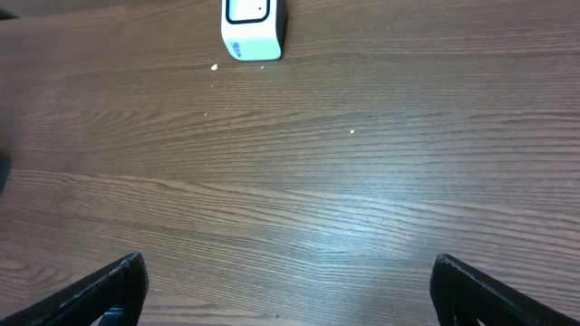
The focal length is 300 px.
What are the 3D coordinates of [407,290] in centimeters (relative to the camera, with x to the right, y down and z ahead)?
(14.0, 15.0, 34.0)

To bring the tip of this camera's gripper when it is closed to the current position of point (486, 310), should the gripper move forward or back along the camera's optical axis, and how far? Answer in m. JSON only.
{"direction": "back", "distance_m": 0.026}

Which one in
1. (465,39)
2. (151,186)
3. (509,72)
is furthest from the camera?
(151,186)

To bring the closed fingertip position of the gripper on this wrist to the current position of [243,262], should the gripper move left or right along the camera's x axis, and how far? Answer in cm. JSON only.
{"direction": "left", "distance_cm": 6.0}

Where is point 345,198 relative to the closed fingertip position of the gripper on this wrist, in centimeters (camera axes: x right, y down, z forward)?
(7.7, 1.4, 29.4)

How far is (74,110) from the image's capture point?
0.577 m

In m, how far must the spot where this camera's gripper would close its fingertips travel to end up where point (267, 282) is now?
0.316

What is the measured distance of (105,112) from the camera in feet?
1.815

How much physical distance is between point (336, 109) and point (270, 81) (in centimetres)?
12.1

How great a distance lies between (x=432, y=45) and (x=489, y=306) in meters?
0.434

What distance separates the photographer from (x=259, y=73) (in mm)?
484

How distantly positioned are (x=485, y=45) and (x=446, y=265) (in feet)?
1.405

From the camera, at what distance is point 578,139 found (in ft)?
1.107

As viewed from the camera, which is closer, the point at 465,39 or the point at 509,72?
the point at 509,72

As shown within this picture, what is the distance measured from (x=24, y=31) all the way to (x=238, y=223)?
2.474 feet

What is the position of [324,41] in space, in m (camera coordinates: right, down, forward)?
(0.060, -0.193, 0.468)

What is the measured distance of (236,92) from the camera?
0.485 meters

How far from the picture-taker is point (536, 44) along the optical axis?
380 millimetres

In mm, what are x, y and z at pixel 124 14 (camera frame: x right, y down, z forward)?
(-348, -314, 623)

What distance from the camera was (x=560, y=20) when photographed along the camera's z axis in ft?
1.251

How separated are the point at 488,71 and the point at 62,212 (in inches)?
27.85

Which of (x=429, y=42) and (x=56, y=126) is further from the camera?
(x=56, y=126)

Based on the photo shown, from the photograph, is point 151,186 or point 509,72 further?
point 151,186

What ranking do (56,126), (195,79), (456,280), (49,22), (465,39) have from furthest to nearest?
(49,22)
(56,126)
(195,79)
(465,39)
(456,280)

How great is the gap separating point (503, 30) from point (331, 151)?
28.7cm

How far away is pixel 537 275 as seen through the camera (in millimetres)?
312

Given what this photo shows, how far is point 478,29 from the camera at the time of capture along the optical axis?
1.335 feet
